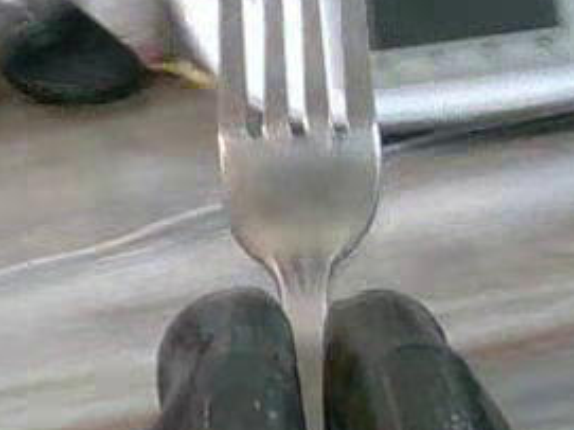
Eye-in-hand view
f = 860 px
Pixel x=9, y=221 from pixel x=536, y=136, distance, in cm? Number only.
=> 25.0
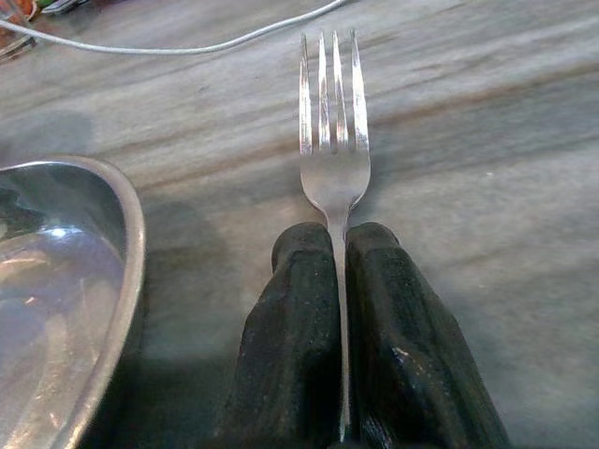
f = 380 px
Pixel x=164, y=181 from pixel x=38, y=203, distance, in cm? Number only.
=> 4.5
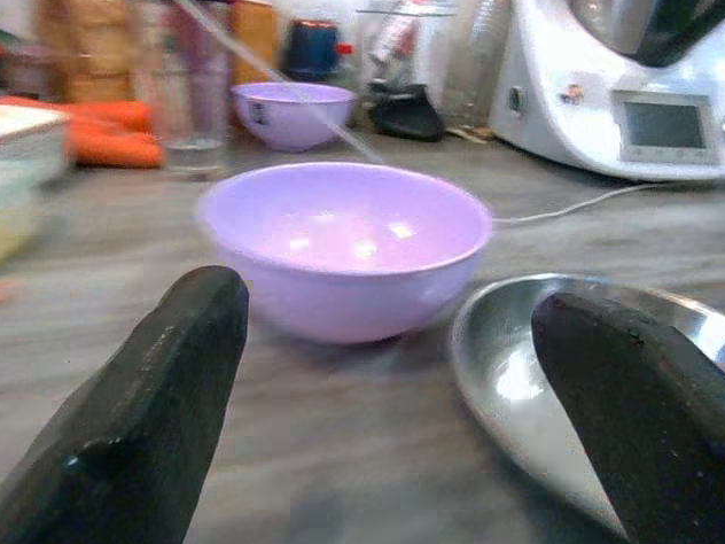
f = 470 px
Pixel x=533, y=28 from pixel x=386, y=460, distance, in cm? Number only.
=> 51.6
